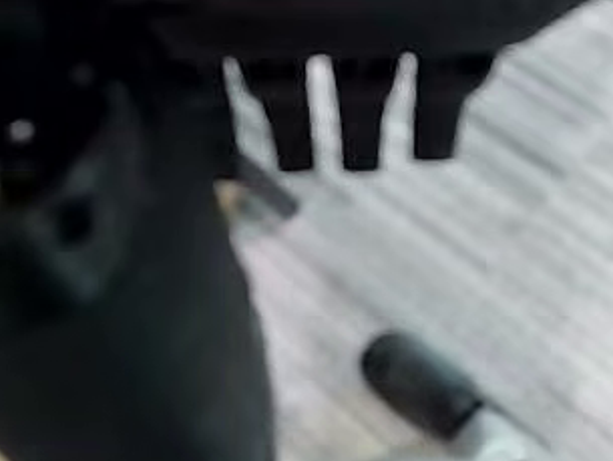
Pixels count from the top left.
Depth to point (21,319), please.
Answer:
57 millimetres from the camera.
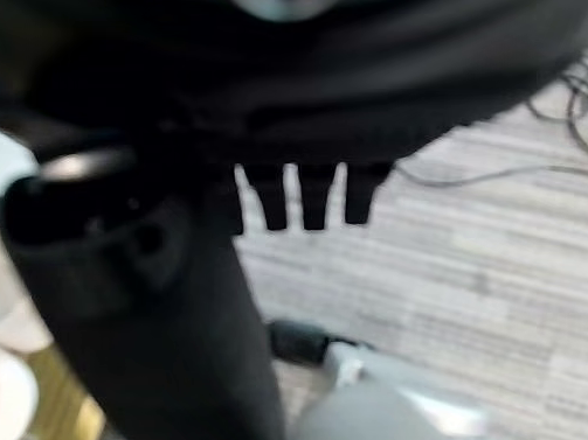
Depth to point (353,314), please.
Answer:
550 millimetres from the camera.
